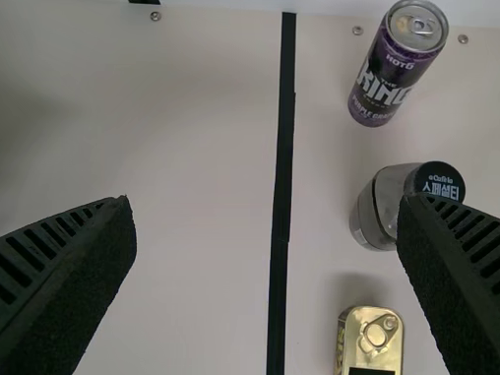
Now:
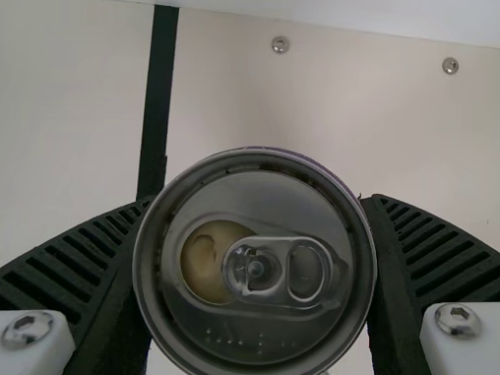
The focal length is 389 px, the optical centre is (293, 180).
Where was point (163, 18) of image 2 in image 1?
[288, 19]
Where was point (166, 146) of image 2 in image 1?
[295, 88]
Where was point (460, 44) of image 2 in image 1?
[467, 27]
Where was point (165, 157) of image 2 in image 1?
[295, 94]
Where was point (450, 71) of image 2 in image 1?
[463, 41]
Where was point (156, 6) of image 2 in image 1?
[283, 13]
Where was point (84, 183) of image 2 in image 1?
[246, 110]
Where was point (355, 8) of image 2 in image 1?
hidden
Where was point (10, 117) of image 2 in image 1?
[201, 75]
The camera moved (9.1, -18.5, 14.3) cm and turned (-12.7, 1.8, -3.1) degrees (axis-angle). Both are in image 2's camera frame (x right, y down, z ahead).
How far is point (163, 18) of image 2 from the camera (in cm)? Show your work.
Match in image 1: (288, 19)
Lens distortion: small
With the camera's turn undone = (288, 19) rotated by (12.7, -1.8, 3.1) degrees = (287, -95)
Shift in x = 287 - 163 = 124 px
Pixels from centre = 287 - 293 = -6 px
Depth = (focal length × move right - pixels from centre × move ahead) / shift = (389 × 9.1 - (-6) × 14.3) / 124 = (3539.9 - (-85.8)) / 124 = 3625.7 / 124 = 29.2 cm
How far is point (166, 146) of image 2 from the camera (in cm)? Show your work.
Match in image 1: (295, 88)
Lens distortion: small
With the camera's turn undone = (295, 88) rotated by (12.7, -1.8, 3.1) degrees = (290, -10)
Shift in y = -10 - 146 = -156 px
Pixels from centre = -10 - 180 = -190 px
Depth = (focal length × move down - pixels from centre × move ahead) / shift = (389 × (-18.5) - (-190) × 14.3) / (-156) = (-7196.5 - (-2717)) / (-156) = -4479.5 / (-156) = 28.7 cm
